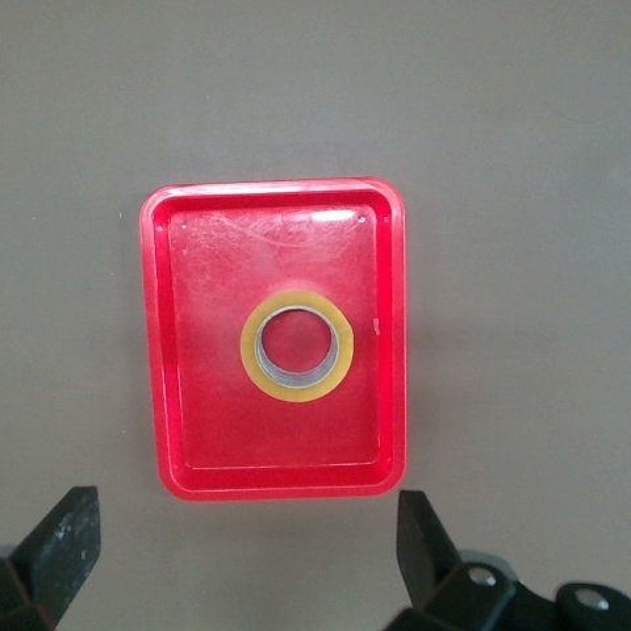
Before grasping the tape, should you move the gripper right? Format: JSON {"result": true}
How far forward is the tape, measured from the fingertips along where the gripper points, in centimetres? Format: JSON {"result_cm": 39.0}
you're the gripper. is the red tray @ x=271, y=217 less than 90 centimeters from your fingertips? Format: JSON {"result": true}
